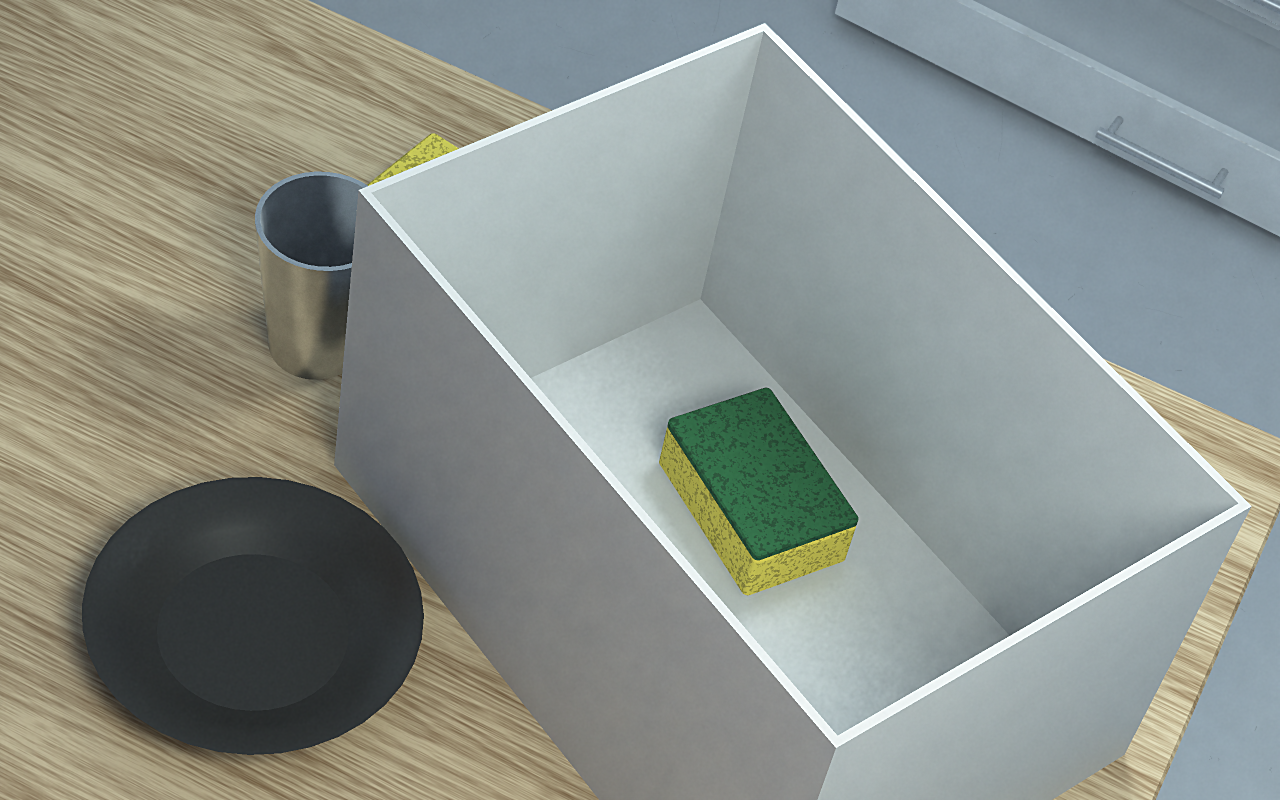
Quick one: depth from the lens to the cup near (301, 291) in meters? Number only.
1.48
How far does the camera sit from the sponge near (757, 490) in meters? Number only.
1.49
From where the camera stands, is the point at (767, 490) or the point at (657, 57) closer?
point at (767, 490)
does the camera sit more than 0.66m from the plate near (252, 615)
yes
